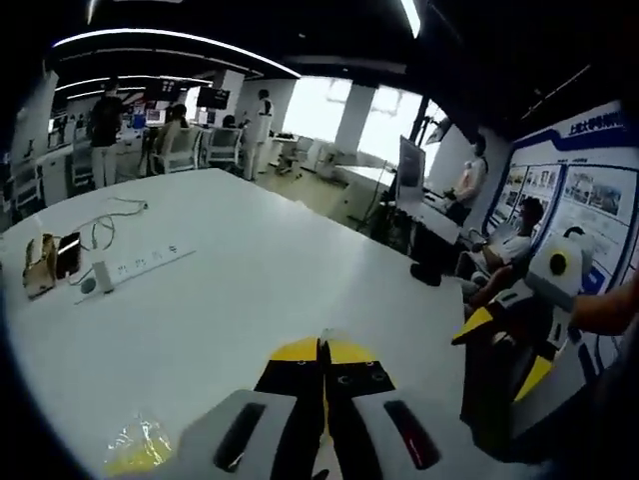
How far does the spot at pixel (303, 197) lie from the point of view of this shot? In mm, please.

Close to 3283 millimeters.

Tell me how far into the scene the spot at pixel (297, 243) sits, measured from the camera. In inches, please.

Roughly 20.6 inches.

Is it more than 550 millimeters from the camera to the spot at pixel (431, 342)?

nope

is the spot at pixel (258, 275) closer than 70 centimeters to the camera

yep

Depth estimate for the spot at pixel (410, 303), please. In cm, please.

About 42.4 centimeters from the camera.

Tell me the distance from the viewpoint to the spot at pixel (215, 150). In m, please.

I'd estimate 2.555 meters.

